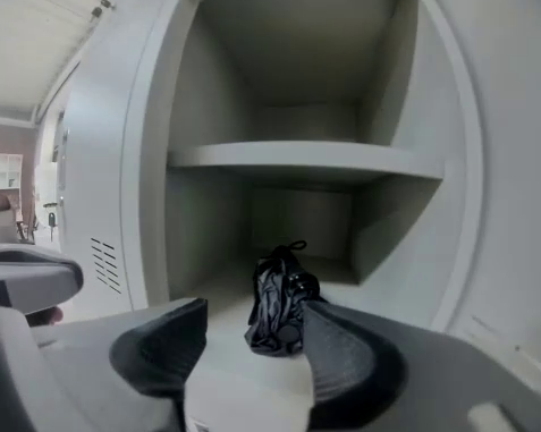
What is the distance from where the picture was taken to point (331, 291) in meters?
0.300

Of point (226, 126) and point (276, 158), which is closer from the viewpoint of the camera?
point (276, 158)

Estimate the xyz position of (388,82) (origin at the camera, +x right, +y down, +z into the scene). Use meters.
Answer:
(0.191, -0.209, 0.204)

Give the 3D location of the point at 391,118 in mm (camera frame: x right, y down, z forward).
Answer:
(188, -148, 216)

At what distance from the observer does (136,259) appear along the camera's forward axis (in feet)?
0.429

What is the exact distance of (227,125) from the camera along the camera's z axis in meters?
0.291

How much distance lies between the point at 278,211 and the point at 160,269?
390mm

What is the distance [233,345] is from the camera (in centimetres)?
16.5

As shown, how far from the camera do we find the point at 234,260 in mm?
417

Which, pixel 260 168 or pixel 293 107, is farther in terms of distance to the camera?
pixel 293 107

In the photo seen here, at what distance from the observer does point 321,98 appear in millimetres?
401

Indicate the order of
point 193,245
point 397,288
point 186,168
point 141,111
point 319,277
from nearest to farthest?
1. point 141,111
2. point 397,288
3. point 186,168
4. point 193,245
5. point 319,277

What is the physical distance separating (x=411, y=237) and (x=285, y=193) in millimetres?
362

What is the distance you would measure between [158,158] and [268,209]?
0.393 m

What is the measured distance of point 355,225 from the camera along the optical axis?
0.406 metres

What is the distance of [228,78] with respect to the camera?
25.6 cm

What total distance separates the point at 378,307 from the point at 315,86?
1.525ft

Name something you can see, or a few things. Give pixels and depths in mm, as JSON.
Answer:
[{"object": "black folded umbrella", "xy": [279, 308], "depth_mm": 149}, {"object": "grey locker", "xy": [408, 245], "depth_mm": 170}]
